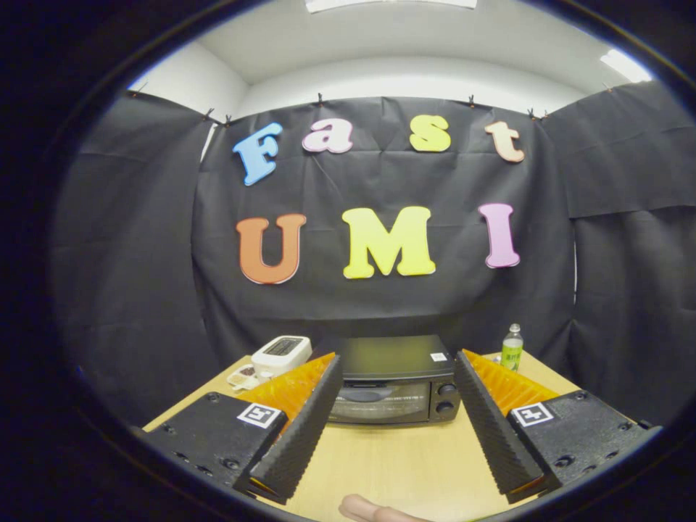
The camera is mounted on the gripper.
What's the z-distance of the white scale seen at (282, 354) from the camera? Depth: 59.1 cm.
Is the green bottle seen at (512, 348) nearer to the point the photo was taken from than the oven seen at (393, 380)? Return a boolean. False
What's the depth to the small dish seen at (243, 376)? Somewhere near 66.6 cm.
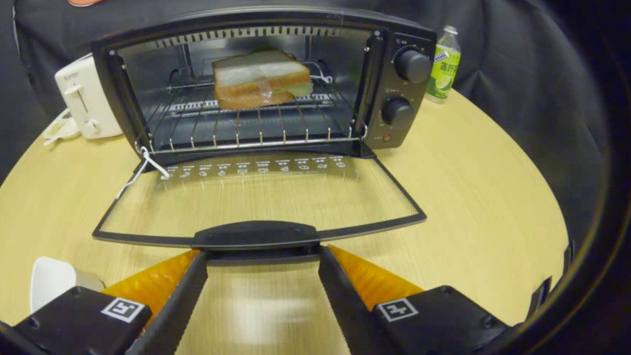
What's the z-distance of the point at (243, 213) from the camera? Depth: 22.6 cm.
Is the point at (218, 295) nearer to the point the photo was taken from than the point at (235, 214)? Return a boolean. True
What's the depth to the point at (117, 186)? Somewhere near 22.1 cm.
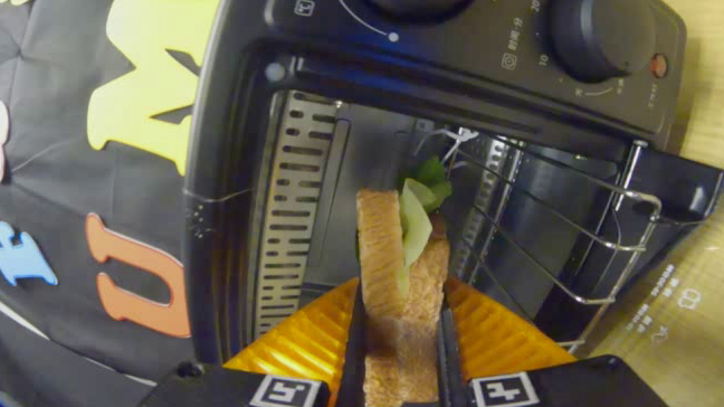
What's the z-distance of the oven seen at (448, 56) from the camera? Depth: 7.9 cm.
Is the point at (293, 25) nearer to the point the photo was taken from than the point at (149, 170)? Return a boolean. True
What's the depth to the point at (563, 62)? Somewhere near 8.2 cm.
